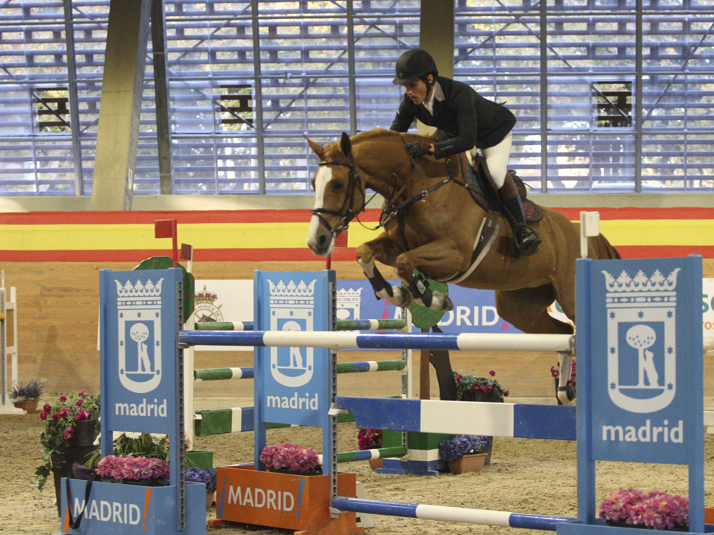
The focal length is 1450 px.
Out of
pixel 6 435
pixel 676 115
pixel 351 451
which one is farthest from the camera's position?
pixel 676 115

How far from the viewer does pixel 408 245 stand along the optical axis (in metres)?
6.11

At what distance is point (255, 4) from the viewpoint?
21909mm

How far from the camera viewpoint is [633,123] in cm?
2184

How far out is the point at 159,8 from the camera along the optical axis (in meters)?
22.1

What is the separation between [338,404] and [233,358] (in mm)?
7642

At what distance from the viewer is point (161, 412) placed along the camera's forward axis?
17.0 feet

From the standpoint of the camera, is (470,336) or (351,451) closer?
(470,336)

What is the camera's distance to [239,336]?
5044 mm

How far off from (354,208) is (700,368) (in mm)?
2388

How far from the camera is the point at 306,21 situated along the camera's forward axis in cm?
2199

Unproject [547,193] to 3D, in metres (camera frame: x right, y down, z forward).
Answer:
(2.85, -1.11, 21.73)

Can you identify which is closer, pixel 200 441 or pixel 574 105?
pixel 200 441

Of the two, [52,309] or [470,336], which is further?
[52,309]

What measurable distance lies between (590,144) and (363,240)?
9.82 meters

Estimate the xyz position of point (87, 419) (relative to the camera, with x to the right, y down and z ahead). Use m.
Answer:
(-1.21, 0.68, 6.53)

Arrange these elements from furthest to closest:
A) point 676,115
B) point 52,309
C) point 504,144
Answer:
point 676,115 > point 52,309 > point 504,144

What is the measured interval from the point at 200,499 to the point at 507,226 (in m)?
1.97

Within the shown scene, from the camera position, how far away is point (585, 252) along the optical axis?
13.0 ft

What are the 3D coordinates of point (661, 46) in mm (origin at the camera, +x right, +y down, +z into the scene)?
(4497, -3265, 21466)

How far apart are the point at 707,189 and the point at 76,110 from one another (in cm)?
974

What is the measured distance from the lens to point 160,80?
22.3 meters

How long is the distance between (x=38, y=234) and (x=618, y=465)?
6703 mm
